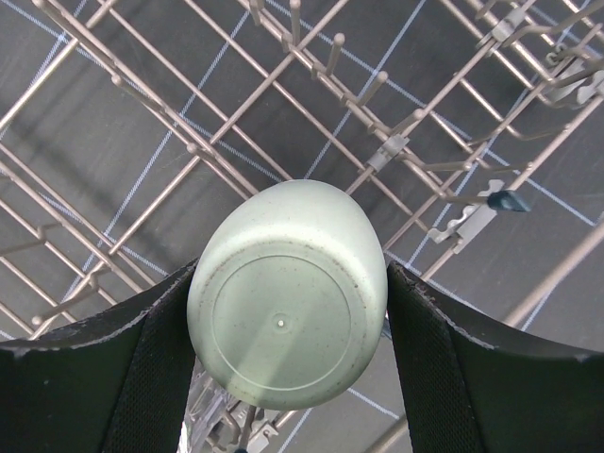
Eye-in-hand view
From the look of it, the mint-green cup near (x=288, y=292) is 108 millimetres from the camera.
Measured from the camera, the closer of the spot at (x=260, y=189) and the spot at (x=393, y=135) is the spot at (x=393, y=135).
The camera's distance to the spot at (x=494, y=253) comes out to 292 millimetres.
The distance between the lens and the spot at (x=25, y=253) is 280 millimetres.
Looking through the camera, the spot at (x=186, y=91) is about 275 millimetres away.
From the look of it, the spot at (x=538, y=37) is 258 millimetres from the camera.
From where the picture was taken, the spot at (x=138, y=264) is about 282 millimetres away.
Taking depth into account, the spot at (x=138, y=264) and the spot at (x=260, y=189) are 110 millimetres apart.
